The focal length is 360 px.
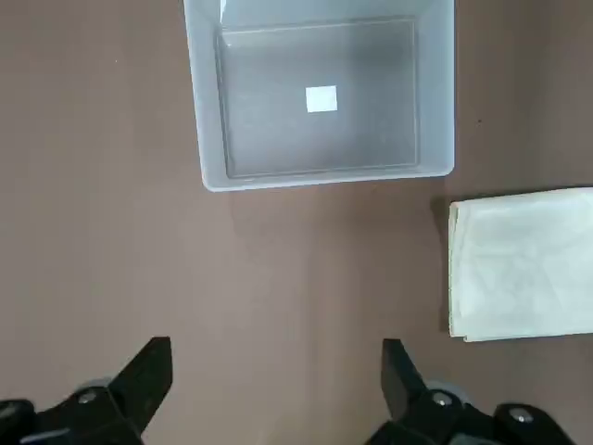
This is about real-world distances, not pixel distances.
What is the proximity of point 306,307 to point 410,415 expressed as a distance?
0.510m

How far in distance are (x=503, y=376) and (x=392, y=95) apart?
50.9 centimetres

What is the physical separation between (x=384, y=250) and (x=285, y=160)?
21.2cm

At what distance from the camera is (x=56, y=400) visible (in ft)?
2.035

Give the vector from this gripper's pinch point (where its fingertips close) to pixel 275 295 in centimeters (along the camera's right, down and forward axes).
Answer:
(-2.8, 6.0, 43.4)

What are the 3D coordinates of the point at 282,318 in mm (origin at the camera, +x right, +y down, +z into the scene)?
(-26, 150, 596)

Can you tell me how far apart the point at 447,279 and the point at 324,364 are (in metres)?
0.250

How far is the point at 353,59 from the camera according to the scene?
1.751 feet

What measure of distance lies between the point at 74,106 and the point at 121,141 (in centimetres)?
8.6

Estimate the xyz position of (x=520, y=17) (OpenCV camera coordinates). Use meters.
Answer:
(0.325, -0.308, 0.521)

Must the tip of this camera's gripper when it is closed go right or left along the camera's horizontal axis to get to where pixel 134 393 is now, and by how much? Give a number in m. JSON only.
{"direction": "left", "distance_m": 0.042}

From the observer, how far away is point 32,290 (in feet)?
1.930

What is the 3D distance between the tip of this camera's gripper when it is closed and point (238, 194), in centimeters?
42.9

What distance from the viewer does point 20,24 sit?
20.58 inches

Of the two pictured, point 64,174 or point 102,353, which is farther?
point 102,353

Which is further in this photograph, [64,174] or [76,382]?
[76,382]

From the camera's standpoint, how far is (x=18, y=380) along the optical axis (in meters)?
0.614

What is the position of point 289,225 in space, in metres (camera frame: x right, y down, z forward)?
(-0.013, -0.003, 0.572)

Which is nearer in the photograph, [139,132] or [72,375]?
[139,132]

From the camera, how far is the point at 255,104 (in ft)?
1.784

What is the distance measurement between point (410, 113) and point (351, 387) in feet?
1.518

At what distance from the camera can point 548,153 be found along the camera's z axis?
1.813 ft

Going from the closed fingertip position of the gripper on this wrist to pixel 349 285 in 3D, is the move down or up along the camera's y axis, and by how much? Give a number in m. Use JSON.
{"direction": "down", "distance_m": 0.043}

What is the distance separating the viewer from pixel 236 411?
624mm

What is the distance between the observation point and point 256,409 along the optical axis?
0.623 m
